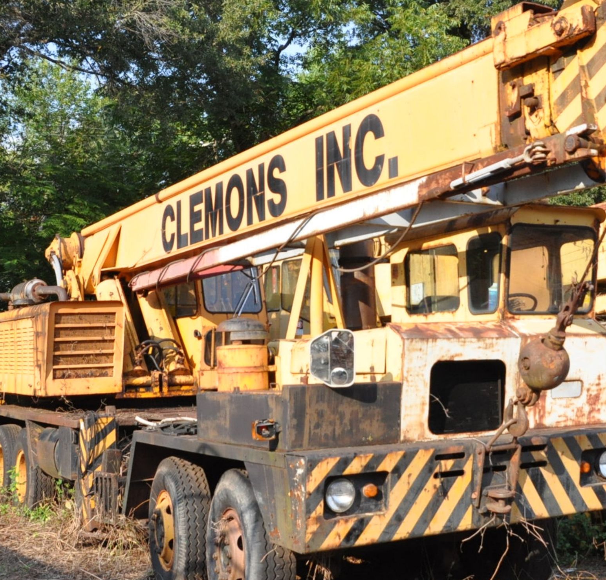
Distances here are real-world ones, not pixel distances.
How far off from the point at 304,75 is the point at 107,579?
1629cm

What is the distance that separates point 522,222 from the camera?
5451mm

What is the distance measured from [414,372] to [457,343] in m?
0.32

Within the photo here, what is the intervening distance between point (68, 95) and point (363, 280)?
104 feet

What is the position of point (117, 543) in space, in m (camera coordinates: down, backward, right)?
(2.12, -7.36, -1.55)

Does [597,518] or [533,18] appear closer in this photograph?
[533,18]

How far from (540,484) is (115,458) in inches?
156

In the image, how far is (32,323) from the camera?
29.3ft

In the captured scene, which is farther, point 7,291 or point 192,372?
point 7,291

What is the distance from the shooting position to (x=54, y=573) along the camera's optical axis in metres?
6.84

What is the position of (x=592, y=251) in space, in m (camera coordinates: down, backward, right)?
(-0.26, -5.96, 1.98)

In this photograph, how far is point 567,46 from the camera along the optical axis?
4245 millimetres

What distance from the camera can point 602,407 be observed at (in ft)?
18.1

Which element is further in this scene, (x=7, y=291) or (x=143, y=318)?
(x=7, y=291)

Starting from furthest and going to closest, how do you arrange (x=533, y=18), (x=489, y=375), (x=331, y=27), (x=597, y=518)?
(x=331, y=27) → (x=597, y=518) → (x=489, y=375) → (x=533, y=18)

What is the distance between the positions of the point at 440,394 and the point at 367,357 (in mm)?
480

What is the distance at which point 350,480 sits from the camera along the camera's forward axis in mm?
4603

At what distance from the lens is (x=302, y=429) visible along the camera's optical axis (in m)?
4.69

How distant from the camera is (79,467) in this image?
7888 mm

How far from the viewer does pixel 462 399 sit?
5166mm

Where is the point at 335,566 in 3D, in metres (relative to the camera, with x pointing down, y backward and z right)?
(1.61, -5.09, 0.19)

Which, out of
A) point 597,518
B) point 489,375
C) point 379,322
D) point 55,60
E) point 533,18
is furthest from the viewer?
point 55,60

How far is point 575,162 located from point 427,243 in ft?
5.50
